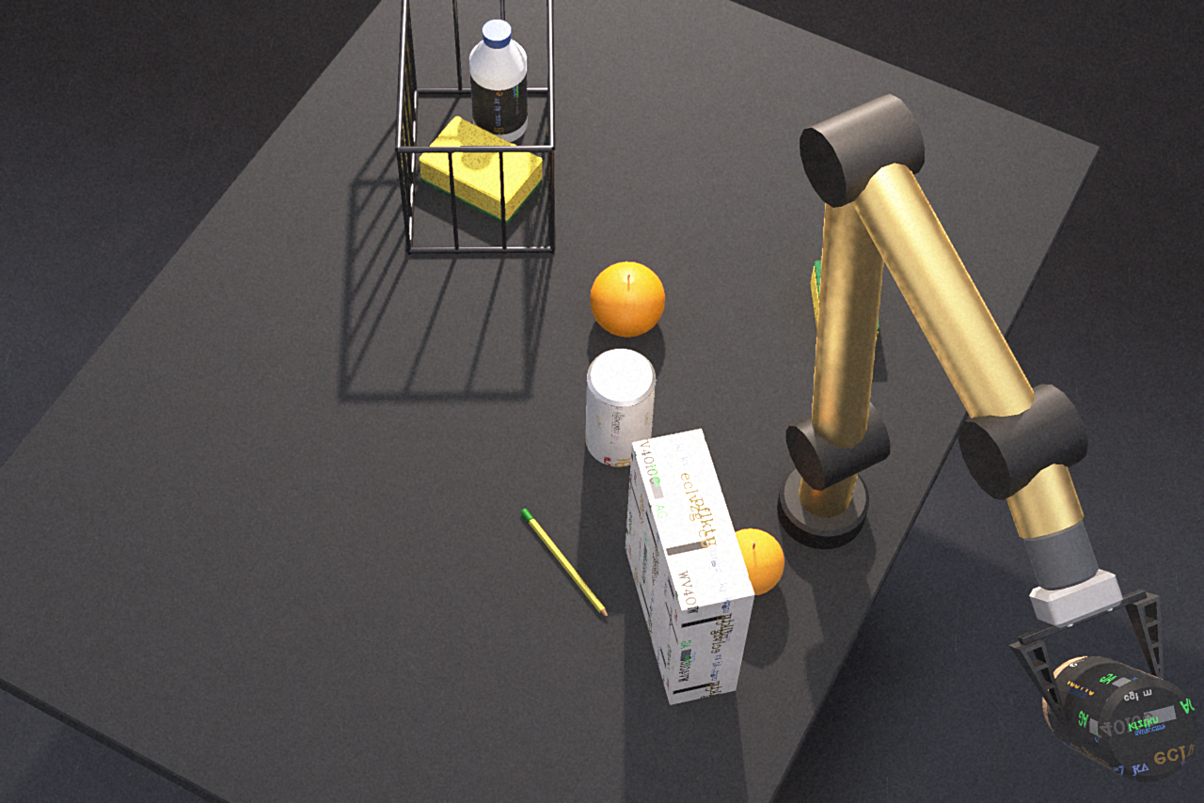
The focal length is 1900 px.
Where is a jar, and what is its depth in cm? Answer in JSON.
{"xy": [1123, 718], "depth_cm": 141.7}
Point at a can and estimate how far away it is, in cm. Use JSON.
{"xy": [618, 405], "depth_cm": 180.4}
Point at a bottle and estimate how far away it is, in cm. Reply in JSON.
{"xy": [499, 83], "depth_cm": 204.1}
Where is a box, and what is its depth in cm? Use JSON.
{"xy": [687, 566], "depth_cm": 162.1}
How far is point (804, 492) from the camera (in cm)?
182.7
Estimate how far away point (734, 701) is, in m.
1.77
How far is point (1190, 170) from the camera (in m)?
2.93
